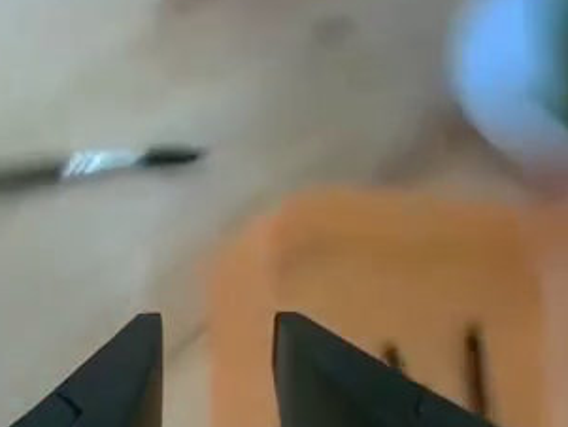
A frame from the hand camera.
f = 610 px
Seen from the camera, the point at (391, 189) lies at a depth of 283 mm.
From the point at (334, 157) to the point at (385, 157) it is 25 mm.
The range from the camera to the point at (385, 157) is 284 mm.
